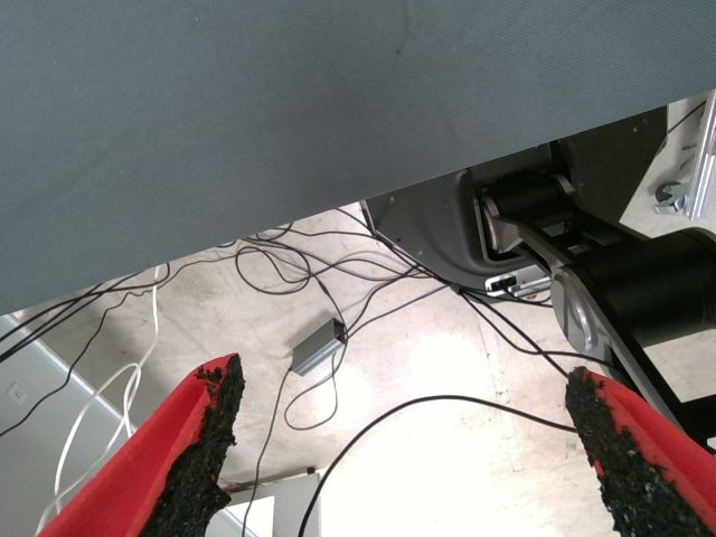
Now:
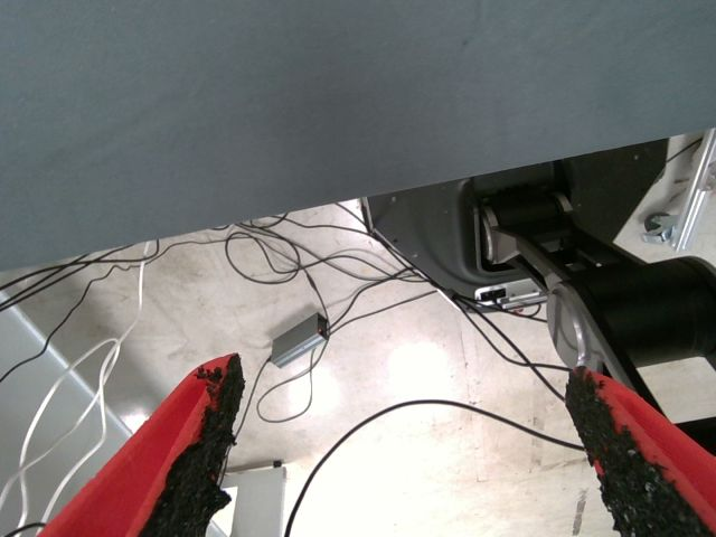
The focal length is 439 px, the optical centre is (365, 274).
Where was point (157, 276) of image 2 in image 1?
[173, 298]
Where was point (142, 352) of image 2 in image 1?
[167, 373]
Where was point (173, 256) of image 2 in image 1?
[186, 277]
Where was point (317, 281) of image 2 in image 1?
[329, 287]
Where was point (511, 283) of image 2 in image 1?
[520, 270]
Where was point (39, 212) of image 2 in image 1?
[18, 259]
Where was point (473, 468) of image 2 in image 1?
[507, 458]
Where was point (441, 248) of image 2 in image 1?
[445, 243]
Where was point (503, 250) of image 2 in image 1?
[507, 238]
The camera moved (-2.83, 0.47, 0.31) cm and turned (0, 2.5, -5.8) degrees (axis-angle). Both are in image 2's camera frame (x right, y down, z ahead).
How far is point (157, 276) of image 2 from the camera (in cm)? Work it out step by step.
In image 1: (173, 298)
Lens distortion: small
Without the rotation = (173, 298) rotated by (0, -2.5, 5.8) degrees = (148, 278)
Shift in x = 148 - 157 = -9 px, too small to triangulate
Estimated depth ≈ 141.5 cm
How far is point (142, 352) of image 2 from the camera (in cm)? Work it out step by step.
In image 1: (167, 373)
Lens distortion: small
Without the rotation = (167, 373) rotated by (0, -2.5, 5.8) degrees = (134, 353)
Shift in x = 134 - 142 = -8 px, too small to triangulate
Estimated depth ≈ 161.4 cm
